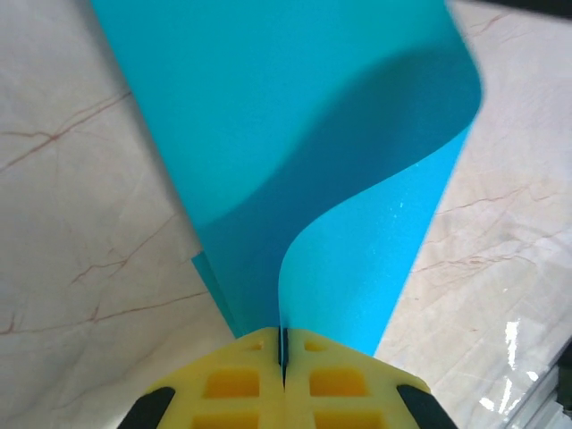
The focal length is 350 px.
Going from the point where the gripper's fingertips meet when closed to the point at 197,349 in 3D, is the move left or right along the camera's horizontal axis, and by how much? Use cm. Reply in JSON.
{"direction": "left", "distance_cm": 2.3}

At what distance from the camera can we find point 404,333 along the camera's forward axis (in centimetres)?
14.5

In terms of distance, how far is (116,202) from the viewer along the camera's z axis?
0.244ft

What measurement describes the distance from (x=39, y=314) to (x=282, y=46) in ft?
0.244

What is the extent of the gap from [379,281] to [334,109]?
1.93 inches

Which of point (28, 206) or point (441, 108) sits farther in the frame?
point (441, 108)

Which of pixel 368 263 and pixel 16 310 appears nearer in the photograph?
pixel 16 310

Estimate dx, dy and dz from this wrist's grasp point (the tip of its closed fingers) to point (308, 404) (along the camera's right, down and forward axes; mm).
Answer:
(4, -5, -36)

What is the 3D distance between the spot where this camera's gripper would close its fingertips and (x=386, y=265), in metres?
0.036

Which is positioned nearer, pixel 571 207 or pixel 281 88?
pixel 281 88

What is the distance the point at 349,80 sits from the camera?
3.25 inches

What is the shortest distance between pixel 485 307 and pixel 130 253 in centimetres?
17.6

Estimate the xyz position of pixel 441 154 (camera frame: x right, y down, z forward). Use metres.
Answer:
(0.048, -0.018, 0.105)

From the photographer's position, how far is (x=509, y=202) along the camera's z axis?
0.168 meters

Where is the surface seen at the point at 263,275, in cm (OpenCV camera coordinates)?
(-0.4, 1.4, 8.2)

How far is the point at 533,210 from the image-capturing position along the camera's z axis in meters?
0.183

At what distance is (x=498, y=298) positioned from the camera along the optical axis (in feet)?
0.606

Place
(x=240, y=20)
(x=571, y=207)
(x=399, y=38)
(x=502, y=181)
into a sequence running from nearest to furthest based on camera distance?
(x=240, y=20) < (x=399, y=38) < (x=502, y=181) < (x=571, y=207)

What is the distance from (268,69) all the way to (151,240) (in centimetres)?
4.6

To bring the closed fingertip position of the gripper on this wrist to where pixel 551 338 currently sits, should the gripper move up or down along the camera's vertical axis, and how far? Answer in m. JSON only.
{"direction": "down", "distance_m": 0.052}

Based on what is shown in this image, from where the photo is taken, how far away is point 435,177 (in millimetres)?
106

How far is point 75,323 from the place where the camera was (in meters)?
0.076

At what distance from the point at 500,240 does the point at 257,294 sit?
0.143 meters

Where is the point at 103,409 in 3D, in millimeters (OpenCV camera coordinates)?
(-43, 47, 83)

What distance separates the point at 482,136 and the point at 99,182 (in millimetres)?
141

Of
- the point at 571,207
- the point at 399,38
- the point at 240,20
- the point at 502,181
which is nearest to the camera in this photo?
the point at 240,20

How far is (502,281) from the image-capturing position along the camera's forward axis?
0.183 meters
